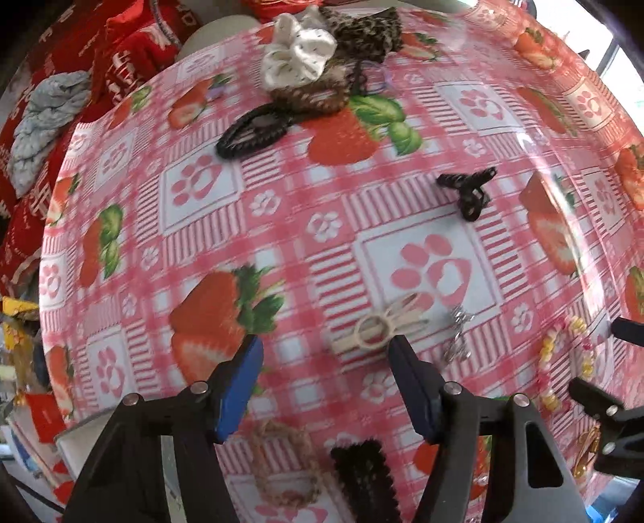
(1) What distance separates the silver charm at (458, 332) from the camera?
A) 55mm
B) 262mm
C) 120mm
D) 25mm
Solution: C)
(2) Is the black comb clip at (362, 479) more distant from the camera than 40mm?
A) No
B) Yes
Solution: B)
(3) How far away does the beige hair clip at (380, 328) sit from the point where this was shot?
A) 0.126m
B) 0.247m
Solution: A)
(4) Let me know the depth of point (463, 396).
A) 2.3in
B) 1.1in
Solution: A)
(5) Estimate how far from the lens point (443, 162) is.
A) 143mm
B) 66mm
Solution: A)
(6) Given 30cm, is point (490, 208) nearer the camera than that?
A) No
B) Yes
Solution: B)
